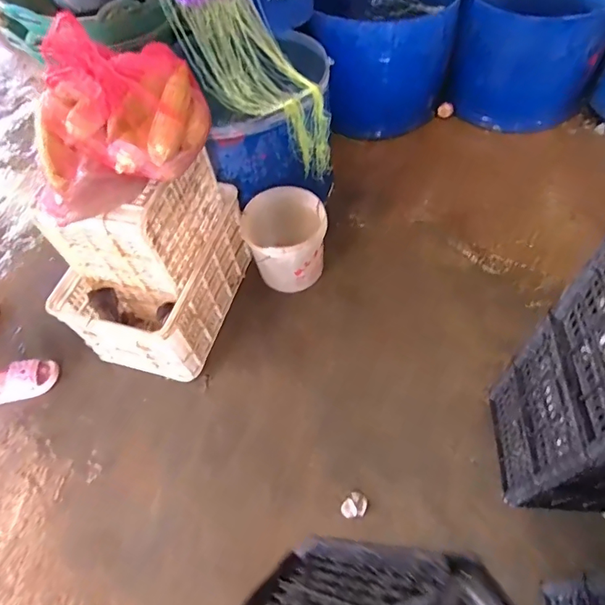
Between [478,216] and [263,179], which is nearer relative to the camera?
[263,179]

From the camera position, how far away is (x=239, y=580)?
1.08m

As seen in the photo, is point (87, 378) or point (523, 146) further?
point (523, 146)

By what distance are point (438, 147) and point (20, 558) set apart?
187.4 cm

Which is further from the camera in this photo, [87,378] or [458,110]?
[458,110]

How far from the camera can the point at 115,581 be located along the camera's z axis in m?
1.11

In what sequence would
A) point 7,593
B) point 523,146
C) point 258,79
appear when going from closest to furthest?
1. point 7,593
2. point 258,79
3. point 523,146

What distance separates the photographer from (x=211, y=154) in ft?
4.28

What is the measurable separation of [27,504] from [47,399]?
27.6cm

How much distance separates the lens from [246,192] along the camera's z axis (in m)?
1.41

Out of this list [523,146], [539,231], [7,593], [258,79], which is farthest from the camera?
[523,146]

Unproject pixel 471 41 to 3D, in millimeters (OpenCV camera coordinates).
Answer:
(597, -921, 1582)

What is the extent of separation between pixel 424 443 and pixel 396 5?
1.41 metres

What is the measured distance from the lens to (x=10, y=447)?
4.220 feet

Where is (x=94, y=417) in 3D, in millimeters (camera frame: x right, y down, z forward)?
(-588, 323, 1334)

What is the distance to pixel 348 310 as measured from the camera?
144.1cm

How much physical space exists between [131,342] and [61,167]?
1.794 ft

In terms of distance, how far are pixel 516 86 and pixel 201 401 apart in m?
1.56

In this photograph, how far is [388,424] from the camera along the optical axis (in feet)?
4.08

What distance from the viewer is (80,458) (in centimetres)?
127.0

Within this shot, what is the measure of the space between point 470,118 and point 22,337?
6.001ft

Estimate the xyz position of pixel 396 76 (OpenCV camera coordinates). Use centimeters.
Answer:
(35.4, -85.1, 170.0)

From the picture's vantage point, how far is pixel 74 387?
1379 millimetres
